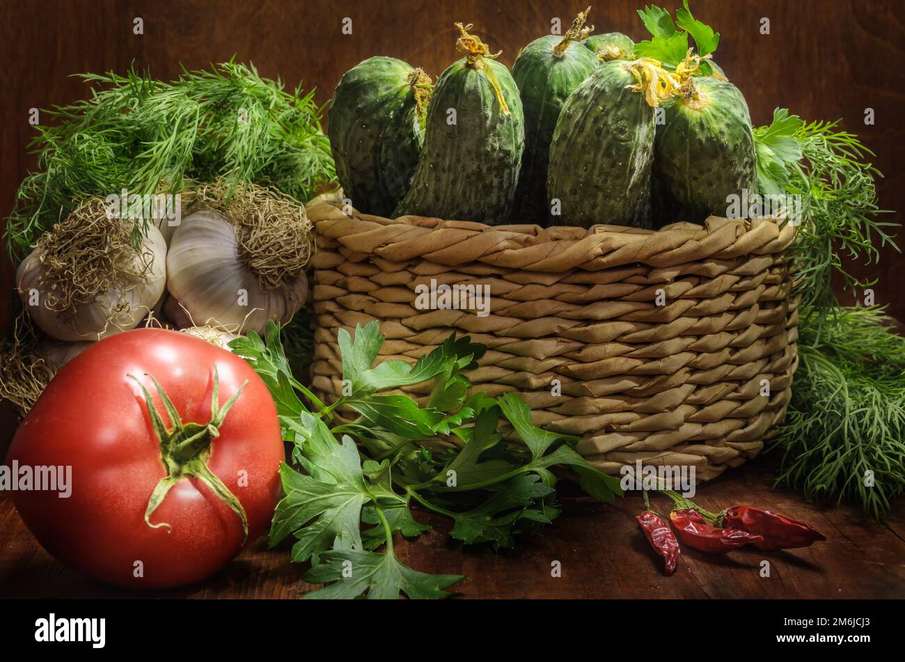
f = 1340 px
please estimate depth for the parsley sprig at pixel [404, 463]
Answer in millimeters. 560
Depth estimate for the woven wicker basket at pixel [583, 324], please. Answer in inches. 22.3
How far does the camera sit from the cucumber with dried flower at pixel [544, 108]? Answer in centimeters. 61.3
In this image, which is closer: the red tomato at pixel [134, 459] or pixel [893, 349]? red tomato at pixel [134, 459]
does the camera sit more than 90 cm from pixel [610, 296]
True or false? False
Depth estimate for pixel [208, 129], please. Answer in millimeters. 661
